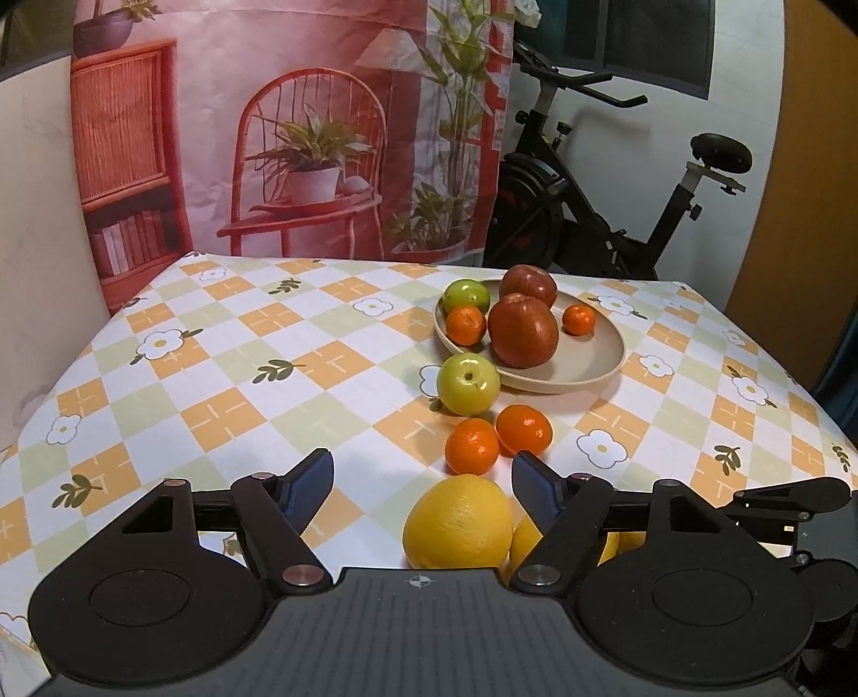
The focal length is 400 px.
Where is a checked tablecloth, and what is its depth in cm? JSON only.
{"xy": [226, 375], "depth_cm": 32.5}
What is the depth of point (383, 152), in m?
0.944
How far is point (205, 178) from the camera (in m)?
0.664
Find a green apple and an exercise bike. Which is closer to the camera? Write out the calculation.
Green apple: pixel (468, 383), depth ≈ 28.4 cm
Exercise bike: pixel (578, 198), depth ≈ 120.8 cm
Compare the depths: 28.4 < 120.8
Answer: green apple
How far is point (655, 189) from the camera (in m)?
1.206
